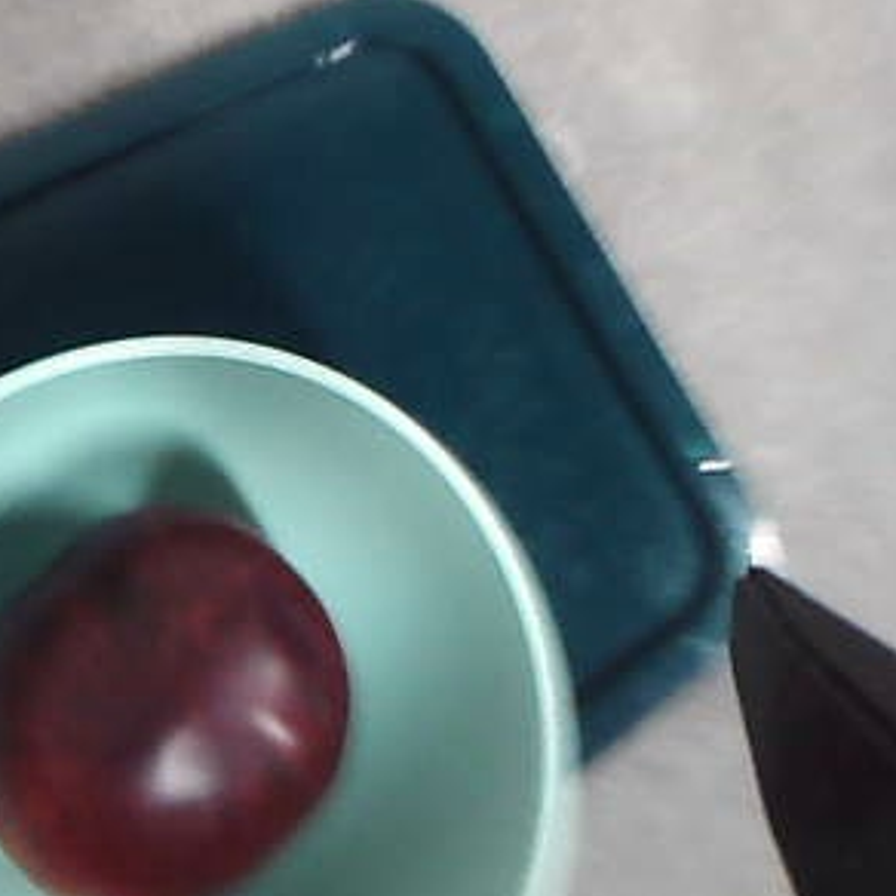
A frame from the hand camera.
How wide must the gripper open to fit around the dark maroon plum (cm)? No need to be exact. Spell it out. Six centimetres
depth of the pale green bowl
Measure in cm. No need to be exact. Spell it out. Twenty-three centimetres
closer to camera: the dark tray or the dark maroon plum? The dark maroon plum
